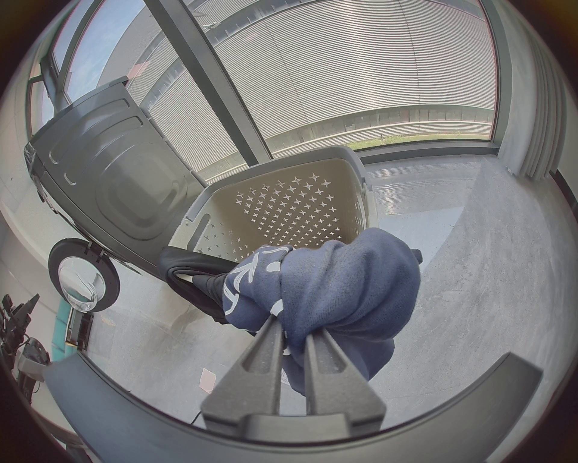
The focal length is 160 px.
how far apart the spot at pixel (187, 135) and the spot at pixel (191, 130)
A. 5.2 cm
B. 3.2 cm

A

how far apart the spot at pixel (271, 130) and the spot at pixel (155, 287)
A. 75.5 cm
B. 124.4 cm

B

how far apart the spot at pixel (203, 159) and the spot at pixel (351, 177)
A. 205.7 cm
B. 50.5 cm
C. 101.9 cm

C

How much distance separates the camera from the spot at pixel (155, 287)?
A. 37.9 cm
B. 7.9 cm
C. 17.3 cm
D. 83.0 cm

D

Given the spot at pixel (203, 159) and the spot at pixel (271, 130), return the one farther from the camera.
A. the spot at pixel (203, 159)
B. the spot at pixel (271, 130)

A

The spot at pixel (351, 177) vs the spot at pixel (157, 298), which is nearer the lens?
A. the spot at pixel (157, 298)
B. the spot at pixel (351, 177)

B

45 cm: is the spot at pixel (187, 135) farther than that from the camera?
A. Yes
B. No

A

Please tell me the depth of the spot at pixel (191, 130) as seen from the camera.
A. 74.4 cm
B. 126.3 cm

A

